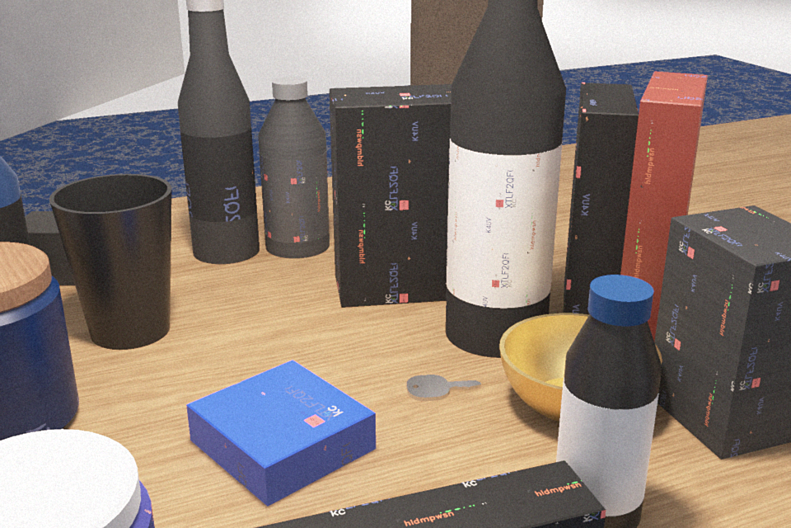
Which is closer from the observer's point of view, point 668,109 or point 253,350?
point 668,109

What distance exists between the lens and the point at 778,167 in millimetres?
1028

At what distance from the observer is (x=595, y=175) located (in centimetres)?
61.4

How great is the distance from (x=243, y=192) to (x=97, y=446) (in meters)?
0.415

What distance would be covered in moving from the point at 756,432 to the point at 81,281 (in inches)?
17.81

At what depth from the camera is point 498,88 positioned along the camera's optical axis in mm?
560

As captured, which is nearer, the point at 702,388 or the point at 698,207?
the point at 702,388

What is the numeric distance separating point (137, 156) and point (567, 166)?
3422 millimetres

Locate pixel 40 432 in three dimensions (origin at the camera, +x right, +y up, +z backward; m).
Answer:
(-0.154, -0.073, -0.386)

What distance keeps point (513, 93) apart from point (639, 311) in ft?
0.632

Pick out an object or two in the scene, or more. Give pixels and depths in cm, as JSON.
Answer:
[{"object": "box", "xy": [599, 188], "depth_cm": 61.7}]

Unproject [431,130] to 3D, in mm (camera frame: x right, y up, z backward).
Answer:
(26, 98, -657)

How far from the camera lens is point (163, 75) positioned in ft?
18.146

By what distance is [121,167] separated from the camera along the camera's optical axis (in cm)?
397.9

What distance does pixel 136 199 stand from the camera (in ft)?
2.191

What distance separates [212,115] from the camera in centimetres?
72.9

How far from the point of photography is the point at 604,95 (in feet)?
2.102

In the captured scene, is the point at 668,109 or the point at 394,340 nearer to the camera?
the point at 668,109
